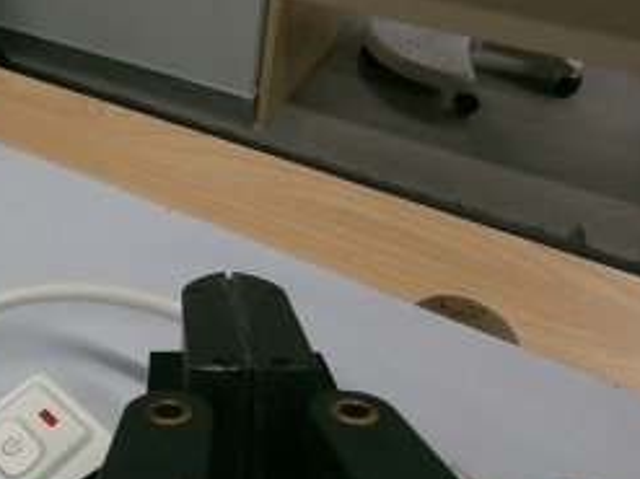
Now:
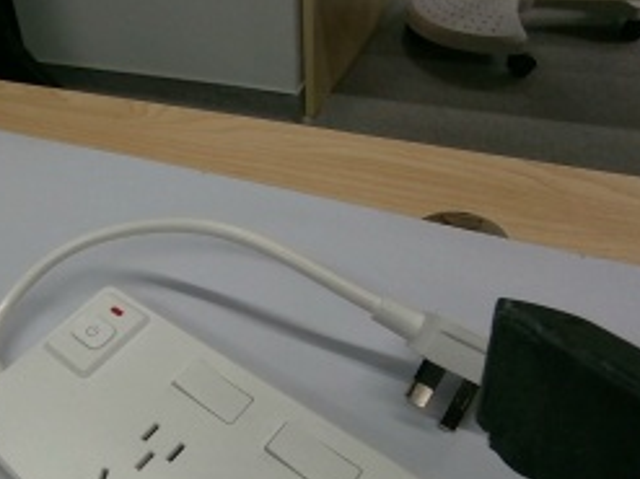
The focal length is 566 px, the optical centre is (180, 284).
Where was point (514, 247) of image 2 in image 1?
[538, 362]
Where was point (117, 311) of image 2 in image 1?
[49, 418]
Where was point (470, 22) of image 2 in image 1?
[424, 53]
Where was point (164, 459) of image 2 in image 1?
out of view
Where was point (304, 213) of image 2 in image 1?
[291, 283]
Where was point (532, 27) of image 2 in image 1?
[478, 68]
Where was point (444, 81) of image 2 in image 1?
[393, 108]
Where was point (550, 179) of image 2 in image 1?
[559, 270]
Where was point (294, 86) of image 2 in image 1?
[248, 91]
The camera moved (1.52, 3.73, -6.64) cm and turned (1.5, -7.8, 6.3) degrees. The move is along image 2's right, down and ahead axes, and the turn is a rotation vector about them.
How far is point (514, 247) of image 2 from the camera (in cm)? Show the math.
Same point in image 1: (538, 362)
Lens distortion: small
Corrected for the turn = (538, 362) rotated by (-1.5, 7.8, -6.3) degrees = (667, 338)
Parallax in x = 667 - 514 = 153 px
Pixels from centre = 667 - 180 = 487 px
Depth = (focal length * move right - pixels from centre * move ahead) / parallax = (566 * 1.52 - 487 * (-6.64)) / 153 = (860.32 - (-3233.68)) / 153 = 4094 / 153 = 26.8 cm
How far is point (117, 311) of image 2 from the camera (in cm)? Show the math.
Same point in image 1: (49, 418)
Lens distortion: small
Corrected for the turn = (49, 418) rotated by (-1.5, 7.8, -6.3) degrees = (143, 440)
Parallax in y = 440 - 311 = 129 px
Pixels from centre = 440 - 284 = 156 px
Depth = (focal length * move down - pixels from centre * move ahead) / parallax = (566 * 3.73 - 156 * (-6.64)) / 129 = (2111.18 - (-1035.84)) / 129 = 3147.02 / 129 = 24.4 cm
